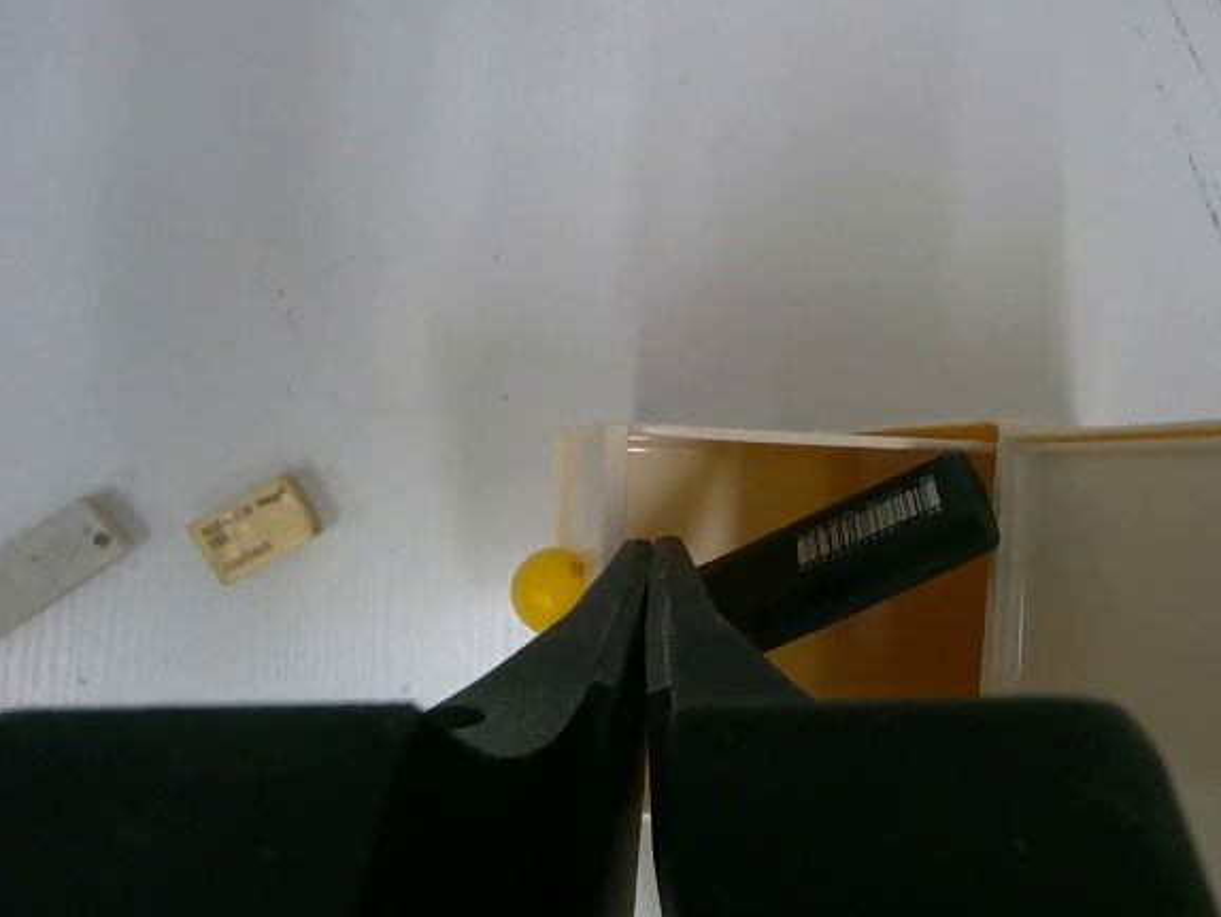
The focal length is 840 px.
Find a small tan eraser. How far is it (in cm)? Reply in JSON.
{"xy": [264, 522], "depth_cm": 26.2}
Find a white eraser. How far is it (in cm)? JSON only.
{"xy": [75, 543], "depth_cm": 24.8}
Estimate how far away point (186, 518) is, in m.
0.266
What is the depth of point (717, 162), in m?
0.322
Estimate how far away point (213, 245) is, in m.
0.269
